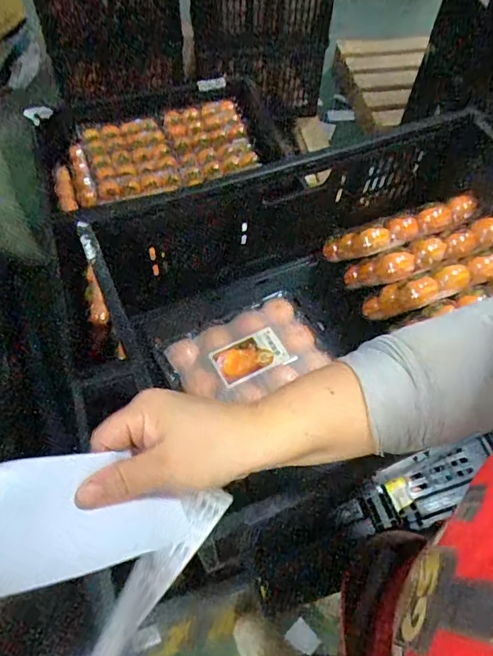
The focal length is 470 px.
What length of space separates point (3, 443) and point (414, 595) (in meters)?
0.666

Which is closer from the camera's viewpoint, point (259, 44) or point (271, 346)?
point (271, 346)

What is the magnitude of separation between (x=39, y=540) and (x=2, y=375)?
0.628 m

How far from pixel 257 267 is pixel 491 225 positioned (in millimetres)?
355

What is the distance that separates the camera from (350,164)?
0.699 metres

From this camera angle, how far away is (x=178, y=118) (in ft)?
4.437

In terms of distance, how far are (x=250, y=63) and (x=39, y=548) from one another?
228.1cm

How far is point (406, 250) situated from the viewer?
67.1cm

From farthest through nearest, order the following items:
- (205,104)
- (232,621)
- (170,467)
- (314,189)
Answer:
1. (205,104)
2. (232,621)
3. (314,189)
4. (170,467)

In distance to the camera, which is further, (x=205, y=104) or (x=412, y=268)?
(x=205, y=104)

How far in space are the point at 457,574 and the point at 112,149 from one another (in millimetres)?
1275

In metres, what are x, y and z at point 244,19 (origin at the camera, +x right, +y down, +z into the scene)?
(-0.007, -1.262, 1.919)

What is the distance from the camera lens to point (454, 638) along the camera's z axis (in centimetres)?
21.3

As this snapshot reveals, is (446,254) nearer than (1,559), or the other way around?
(1,559)

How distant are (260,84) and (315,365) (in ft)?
5.971

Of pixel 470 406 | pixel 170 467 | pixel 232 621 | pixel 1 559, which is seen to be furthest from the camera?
pixel 232 621

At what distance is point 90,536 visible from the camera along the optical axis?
279 millimetres

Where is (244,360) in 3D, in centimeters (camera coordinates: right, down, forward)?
(-0.2, 4.6, 65.7)

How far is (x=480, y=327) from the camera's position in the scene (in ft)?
1.118

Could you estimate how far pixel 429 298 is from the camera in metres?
0.604

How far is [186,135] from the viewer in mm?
1319

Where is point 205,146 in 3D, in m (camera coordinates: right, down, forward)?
(-0.116, -0.510, 1.321)

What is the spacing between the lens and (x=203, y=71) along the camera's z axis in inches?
54.39
